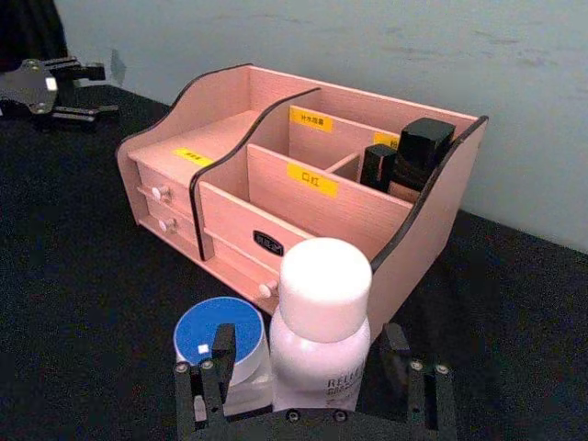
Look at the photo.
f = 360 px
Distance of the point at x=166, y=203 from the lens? about 350 mm
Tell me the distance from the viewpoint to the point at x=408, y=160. about 251 mm
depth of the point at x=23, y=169 about 493 mm
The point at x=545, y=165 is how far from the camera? about 367 mm
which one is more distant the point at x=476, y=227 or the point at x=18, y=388 the point at x=476, y=227
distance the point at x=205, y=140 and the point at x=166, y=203 about 81 mm
